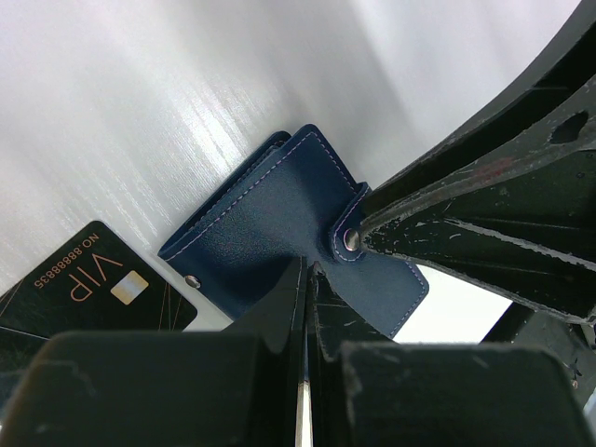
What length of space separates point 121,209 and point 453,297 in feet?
0.617

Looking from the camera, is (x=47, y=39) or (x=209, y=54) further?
(x=209, y=54)

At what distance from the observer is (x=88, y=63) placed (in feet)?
0.403

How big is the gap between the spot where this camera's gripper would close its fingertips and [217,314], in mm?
41

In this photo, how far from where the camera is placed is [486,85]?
21.6cm

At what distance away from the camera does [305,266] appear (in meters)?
0.134

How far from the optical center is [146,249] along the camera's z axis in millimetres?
137

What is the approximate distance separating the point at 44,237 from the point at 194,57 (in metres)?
0.084

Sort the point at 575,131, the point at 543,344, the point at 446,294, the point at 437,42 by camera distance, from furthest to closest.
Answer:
the point at 543,344
the point at 446,294
the point at 437,42
the point at 575,131

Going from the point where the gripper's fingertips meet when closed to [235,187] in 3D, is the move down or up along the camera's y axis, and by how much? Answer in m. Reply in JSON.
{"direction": "up", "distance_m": 0.033}

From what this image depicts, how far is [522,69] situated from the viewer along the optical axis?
0.230 m

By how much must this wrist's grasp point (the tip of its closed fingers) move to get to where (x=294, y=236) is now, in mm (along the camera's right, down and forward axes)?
(-4, -14, 1)

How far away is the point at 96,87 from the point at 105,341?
0.120 m

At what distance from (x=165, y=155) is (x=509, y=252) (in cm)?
12.8

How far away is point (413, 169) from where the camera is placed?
0.140 metres

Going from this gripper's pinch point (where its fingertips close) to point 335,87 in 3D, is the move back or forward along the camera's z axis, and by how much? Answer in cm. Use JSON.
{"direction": "forward", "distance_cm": 1.9}

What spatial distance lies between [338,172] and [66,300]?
11.4cm

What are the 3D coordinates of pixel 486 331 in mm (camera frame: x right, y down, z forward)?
(122, 71, 239)

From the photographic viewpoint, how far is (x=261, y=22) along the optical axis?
149 mm

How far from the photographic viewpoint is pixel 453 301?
0.221 m

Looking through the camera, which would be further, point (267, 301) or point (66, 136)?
point (66, 136)

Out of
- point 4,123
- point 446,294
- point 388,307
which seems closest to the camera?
point 4,123

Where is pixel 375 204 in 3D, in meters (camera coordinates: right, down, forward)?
(0.031, -0.008, 0.155)

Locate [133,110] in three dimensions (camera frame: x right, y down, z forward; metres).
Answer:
(-0.061, -0.041, 0.131)

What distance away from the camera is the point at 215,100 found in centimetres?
14.4

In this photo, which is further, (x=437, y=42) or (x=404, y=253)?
(x=437, y=42)

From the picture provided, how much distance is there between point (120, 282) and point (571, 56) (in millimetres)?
163
